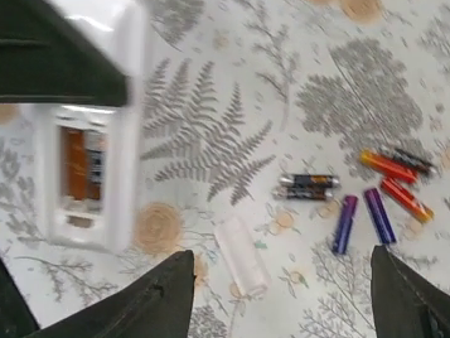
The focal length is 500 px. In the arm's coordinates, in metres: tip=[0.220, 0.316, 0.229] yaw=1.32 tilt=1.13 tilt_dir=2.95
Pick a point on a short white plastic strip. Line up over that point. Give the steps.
Short white plastic strip: pixel (238, 256)
Where the gripper would land: (317, 299)
Gap right in the image ≈ -0.057 m
Gap up in the image ≈ 0.031 m
Image right, in the arm's axes = (cos(yaw), sin(yaw)) = (cos(1.32), sin(1.32)) = (0.248, 0.969)
Image up, in the arm's axes = (-sin(yaw), cos(yaw)) = (-0.969, 0.248)
Move = gap right × image right + gap up × image up = -0.057 × (0.248, 0.969) + 0.031 × (-0.969, 0.248) = (-0.044, -0.048) m
Goal = tip + move = (0.220, 0.316) + (-0.044, -0.048) = (0.176, 0.268) m
Length of the move = √((-0.044)² + (-0.048)²) = 0.065 m
Already lined up (within 0.02 m)? 0.065 ≥ 0.02, so no
